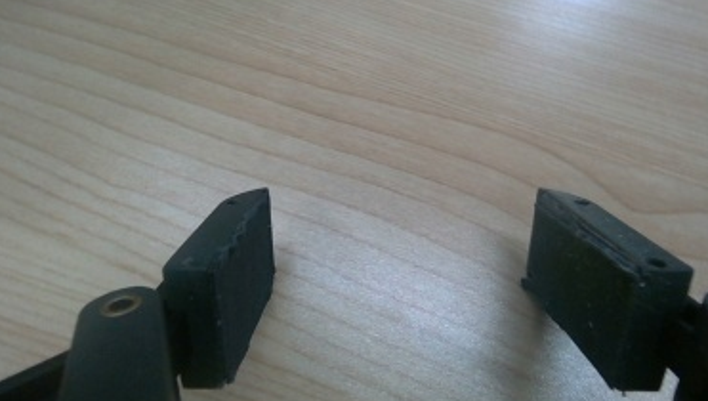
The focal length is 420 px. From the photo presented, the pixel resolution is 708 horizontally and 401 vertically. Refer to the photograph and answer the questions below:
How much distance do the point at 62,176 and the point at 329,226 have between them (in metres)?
0.081

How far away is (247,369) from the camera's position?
9.7 centimetres

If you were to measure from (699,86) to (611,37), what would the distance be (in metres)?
0.034

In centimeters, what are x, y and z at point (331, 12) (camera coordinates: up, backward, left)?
(7.2, -15.8, 0.9)

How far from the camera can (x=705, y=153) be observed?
4.86 inches

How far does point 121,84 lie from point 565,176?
147 mm

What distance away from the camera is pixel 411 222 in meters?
0.115

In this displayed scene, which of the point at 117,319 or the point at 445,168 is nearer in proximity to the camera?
the point at 117,319

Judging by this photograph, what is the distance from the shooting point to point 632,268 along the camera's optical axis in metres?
0.062

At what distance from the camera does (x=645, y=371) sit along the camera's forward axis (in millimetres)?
64

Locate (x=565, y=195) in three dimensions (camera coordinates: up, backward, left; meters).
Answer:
(0.001, -0.084, -0.044)

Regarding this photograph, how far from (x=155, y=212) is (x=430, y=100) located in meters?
0.091

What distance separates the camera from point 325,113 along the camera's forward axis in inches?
5.27

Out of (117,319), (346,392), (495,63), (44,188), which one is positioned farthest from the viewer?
(495,63)

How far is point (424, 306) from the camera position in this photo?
0.340 feet

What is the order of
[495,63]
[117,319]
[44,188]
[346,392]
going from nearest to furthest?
[117,319], [346,392], [44,188], [495,63]

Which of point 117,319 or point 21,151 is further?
point 21,151

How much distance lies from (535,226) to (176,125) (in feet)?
0.359

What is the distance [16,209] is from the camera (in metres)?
0.119

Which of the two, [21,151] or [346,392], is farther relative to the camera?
[21,151]

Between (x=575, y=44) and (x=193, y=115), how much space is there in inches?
5.36

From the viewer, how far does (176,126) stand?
0.133 meters

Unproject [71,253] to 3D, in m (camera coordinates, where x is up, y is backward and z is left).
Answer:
(-0.014, -0.112, 0.075)
